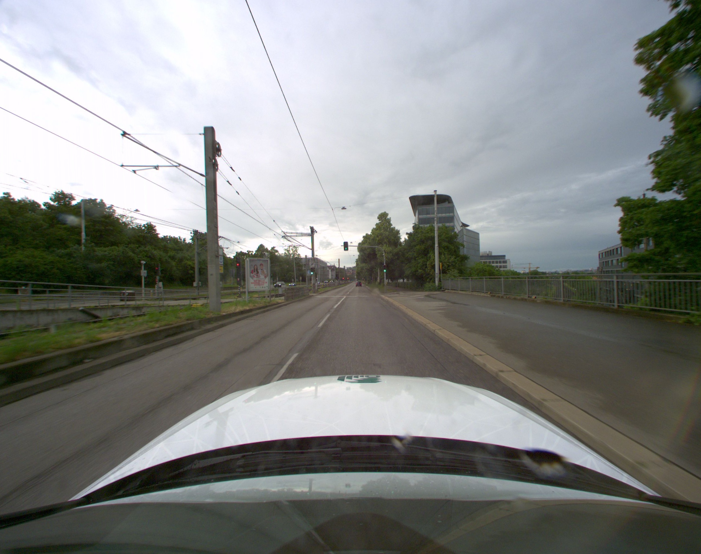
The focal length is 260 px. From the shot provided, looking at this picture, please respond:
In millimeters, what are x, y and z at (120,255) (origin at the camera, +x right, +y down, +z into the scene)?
(-27858, -2340, 31052)

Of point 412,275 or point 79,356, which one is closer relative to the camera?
point 79,356

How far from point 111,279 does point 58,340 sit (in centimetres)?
3583

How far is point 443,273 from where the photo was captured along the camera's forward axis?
31201 mm

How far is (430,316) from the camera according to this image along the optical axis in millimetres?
9343

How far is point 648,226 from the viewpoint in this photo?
811 cm

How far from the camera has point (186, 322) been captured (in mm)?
7650

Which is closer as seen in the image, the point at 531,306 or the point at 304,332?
the point at 304,332

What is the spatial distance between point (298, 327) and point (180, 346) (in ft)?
10.4

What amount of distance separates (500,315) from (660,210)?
540 centimetres

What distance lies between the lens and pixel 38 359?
4064mm

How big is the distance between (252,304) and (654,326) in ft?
47.4

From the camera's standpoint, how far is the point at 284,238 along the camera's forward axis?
32.5m

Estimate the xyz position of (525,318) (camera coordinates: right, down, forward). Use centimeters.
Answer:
(574, 143, 882)

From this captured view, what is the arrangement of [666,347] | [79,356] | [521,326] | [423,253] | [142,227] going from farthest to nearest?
[142,227], [423,253], [521,326], [666,347], [79,356]

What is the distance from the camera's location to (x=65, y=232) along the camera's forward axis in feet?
119

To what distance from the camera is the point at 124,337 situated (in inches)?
216

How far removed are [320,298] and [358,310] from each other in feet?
33.0

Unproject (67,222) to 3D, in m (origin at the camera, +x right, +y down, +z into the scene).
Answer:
(-48.10, -8.80, 43.85)

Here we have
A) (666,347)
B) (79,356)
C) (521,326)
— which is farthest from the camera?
(521,326)

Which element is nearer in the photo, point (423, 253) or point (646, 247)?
point (646, 247)

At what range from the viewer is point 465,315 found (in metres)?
9.67

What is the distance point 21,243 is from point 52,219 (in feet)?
39.7
